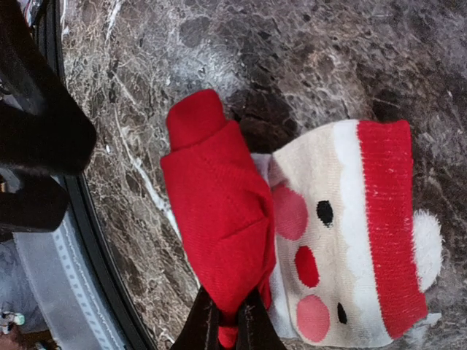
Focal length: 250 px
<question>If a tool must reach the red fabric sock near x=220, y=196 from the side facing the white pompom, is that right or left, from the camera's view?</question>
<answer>right</answer>
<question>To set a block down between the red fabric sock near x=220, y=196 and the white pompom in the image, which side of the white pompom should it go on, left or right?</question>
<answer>left</answer>
